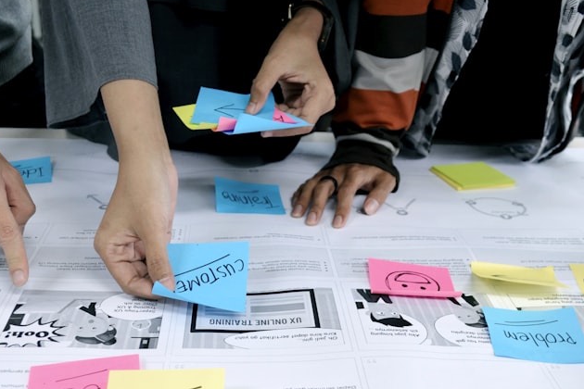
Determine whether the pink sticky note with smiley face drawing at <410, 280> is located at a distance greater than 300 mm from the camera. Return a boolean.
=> True
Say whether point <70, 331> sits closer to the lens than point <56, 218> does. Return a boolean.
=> True
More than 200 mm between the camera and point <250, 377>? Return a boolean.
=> True
